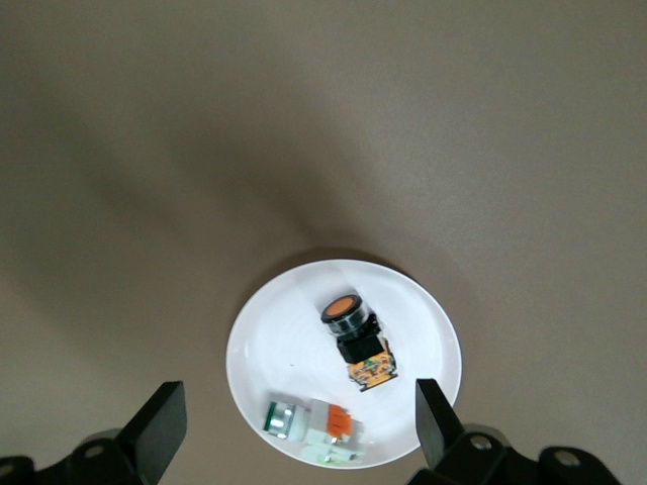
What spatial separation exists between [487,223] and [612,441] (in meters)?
0.222

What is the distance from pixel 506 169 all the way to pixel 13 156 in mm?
375

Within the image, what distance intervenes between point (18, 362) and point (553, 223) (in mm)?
461

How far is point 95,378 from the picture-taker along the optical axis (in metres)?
0.343

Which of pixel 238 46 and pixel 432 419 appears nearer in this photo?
pixel 432 419

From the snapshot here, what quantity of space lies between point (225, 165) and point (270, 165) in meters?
0.034

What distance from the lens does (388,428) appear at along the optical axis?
332mm

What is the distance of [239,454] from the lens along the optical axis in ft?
1.160

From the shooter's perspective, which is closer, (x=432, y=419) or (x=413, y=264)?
(x=432, y=419)

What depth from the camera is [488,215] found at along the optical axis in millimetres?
292

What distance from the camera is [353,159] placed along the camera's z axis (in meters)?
0.288

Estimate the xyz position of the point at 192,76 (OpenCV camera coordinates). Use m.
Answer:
(-0.096, -0.121, 0.280)

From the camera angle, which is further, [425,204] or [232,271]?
[232,271]

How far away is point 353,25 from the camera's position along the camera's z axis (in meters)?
0.267

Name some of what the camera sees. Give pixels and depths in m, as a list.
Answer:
- orange switch (356, 338): 0.288 m
- white plate (273, 344): 0.322 m

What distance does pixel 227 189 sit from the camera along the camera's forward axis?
298 mm

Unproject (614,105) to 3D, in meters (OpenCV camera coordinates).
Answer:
(0.200, -0.096, 0.269)

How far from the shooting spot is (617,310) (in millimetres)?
303
